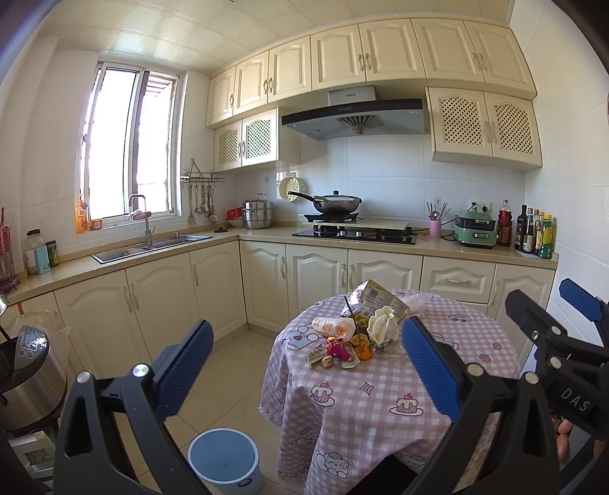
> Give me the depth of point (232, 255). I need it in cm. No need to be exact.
I'd estimate 158 cm.
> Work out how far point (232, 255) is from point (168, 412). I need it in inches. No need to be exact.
The distance is about 63 in.
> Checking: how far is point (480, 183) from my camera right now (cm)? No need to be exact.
Approximately 125 cm.
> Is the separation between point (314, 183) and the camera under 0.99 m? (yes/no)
No
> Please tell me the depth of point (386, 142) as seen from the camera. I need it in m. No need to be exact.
Looks like 1.53 m.
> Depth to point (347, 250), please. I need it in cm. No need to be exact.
Around 126 cm.
